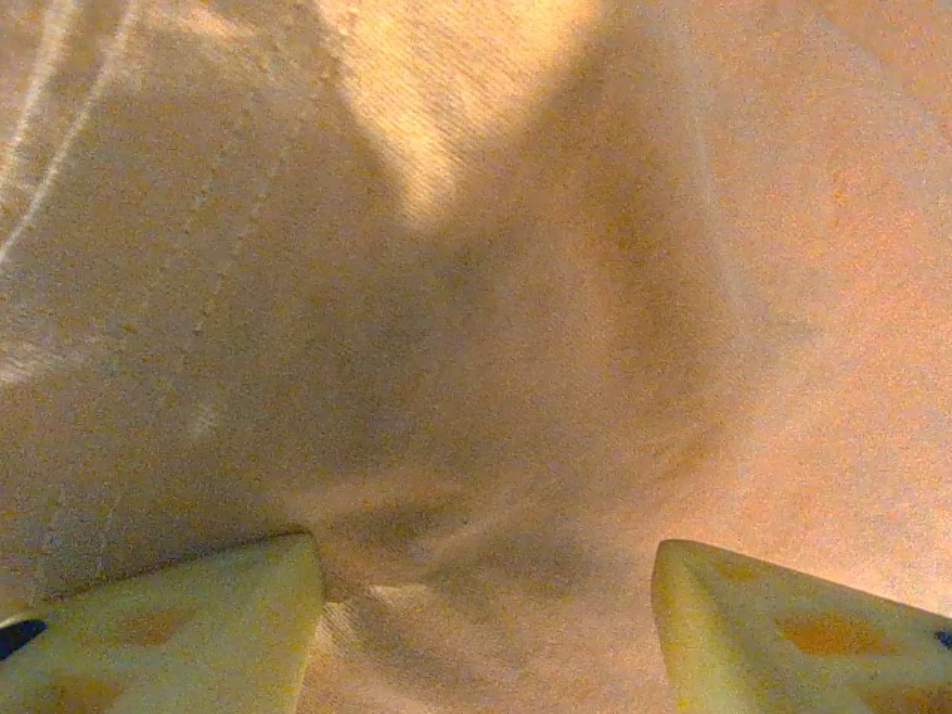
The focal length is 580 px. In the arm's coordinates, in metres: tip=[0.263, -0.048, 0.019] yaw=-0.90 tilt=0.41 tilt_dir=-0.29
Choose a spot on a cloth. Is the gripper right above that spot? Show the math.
Cloth: at (500, 296)
Going straight down, the gripper lands at: (467, 542)
Error right in the picture: about 0.006 m
Error up in the picture: about 0.043 m
Picture right, in the arm's axes = (cos(yaw), sin(yaw)) = (cos(-0.90), sin(-0.90)) = (0.622, -0.783)
Picture up, in the arm's axes = (-sin(yaw), cos(yaw)) = (0.783, 0.622)
Move = error right * picture right + error up * picture up = 0.006 * (0.622, -0.783) + 0.043 * (0.783, 0.622) = (0.037, 0.022) m
New position = tip + move = (0.263, -0.048) + (0.037, 0.022) = (0.300, -0.026) m
Distance to move = sqrt(0.037^2 + 0.022^2) = 0.043 m
Lined up (within 0.02 m)? 0.043 >= 0.02, so no
